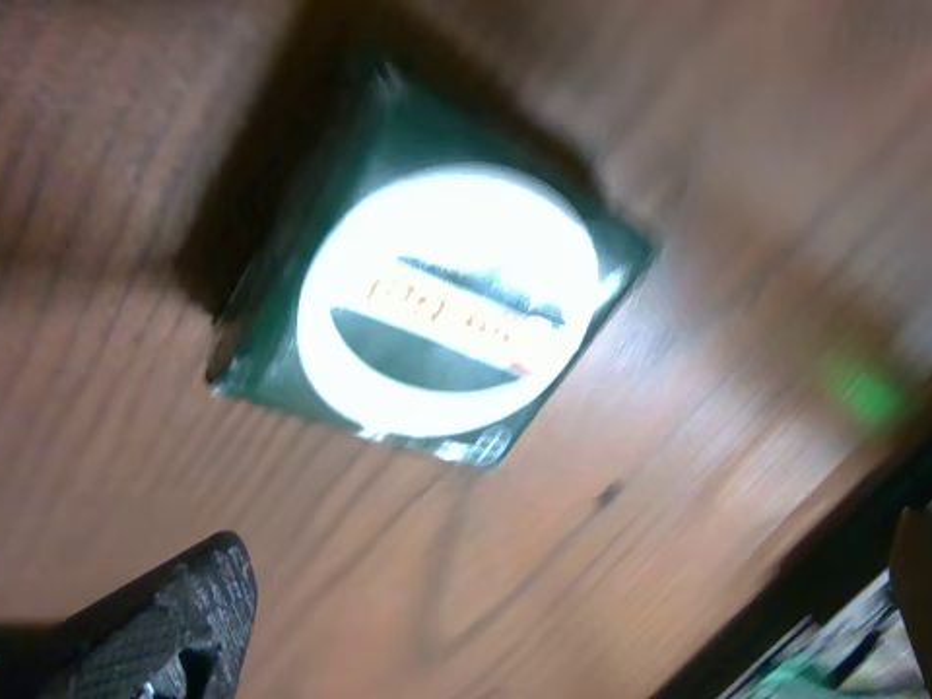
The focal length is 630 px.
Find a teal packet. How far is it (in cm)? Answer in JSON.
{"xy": [443, 270], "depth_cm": 11.0}
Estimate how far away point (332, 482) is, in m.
0.16
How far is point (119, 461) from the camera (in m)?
0.14
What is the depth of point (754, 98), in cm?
14.5
